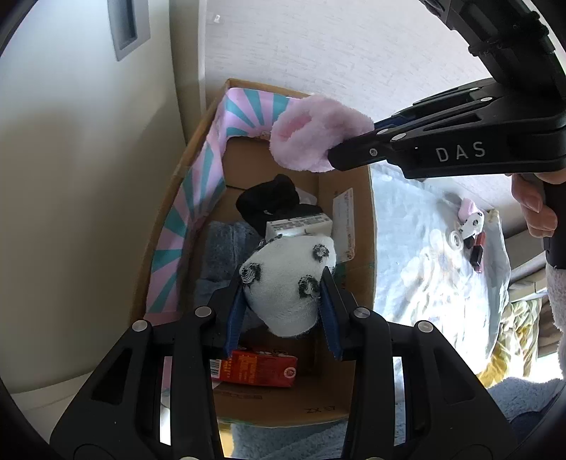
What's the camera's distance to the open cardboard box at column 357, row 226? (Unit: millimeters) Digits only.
204
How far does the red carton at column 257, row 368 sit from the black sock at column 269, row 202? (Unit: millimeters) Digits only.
165
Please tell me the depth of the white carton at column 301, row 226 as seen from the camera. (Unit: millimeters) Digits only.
213
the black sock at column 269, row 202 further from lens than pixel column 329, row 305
yes
